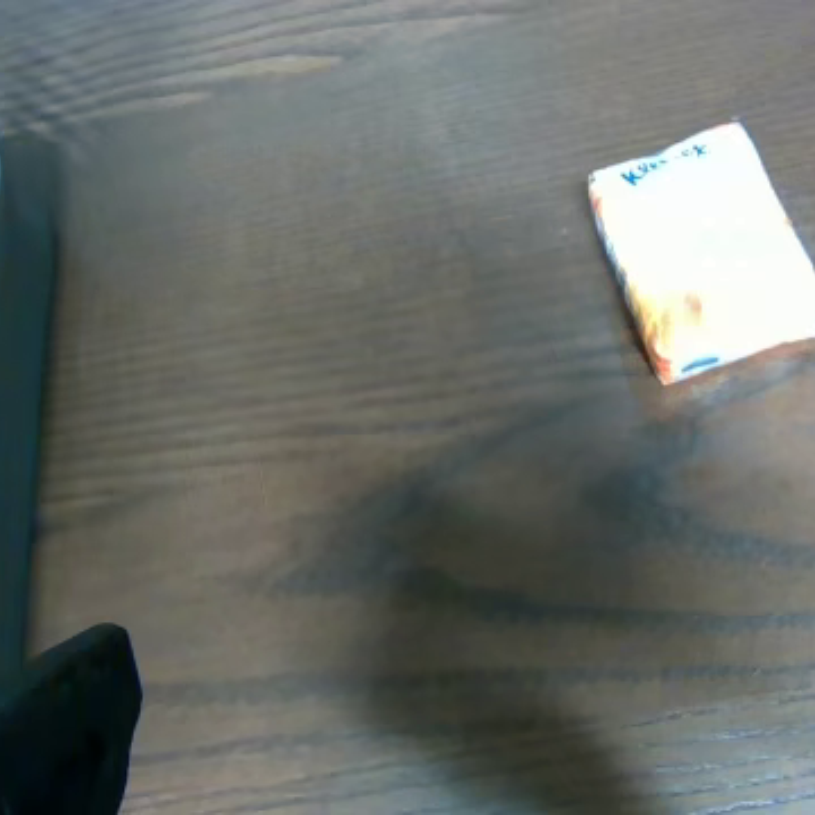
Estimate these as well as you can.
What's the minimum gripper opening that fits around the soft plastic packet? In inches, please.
About 2.1 in.

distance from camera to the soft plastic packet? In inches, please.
About 8.8 in.

